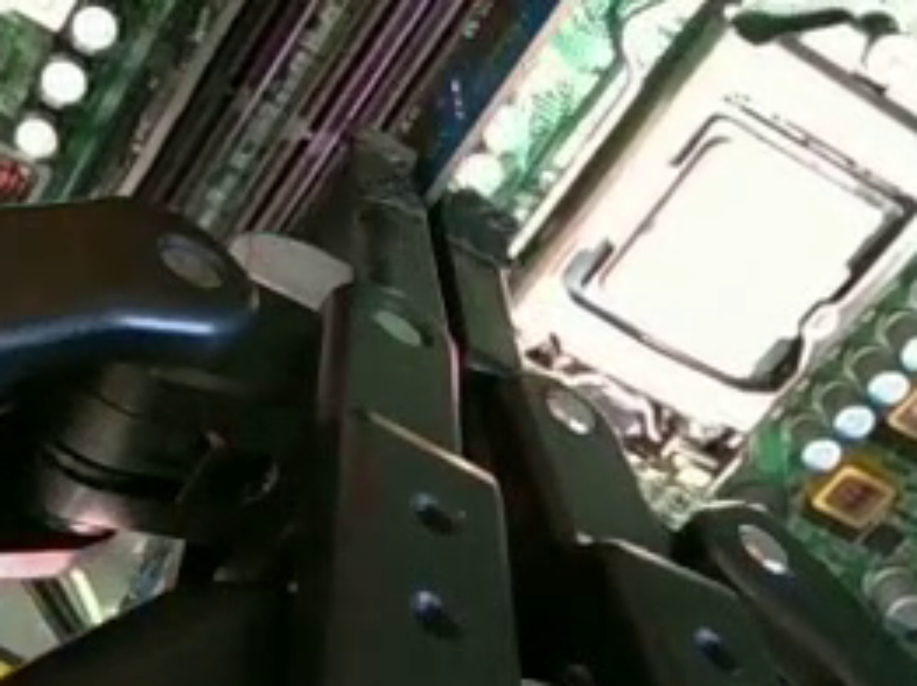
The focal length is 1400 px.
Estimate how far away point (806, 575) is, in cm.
11.7
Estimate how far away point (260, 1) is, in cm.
17.8
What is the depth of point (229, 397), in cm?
11.1
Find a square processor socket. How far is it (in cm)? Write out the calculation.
Position in the image: (754, 204)
Edges: (620, 379), (855, 78)
Size in pixels = √((855 − 620)² + (379 − 78)²) = 382 px
Actual size ≈ 5.4 cm
Distance = focal length × actual size ÷ size in pixels = 1400 × 5.4 ÷ 382 = 19.8 cm
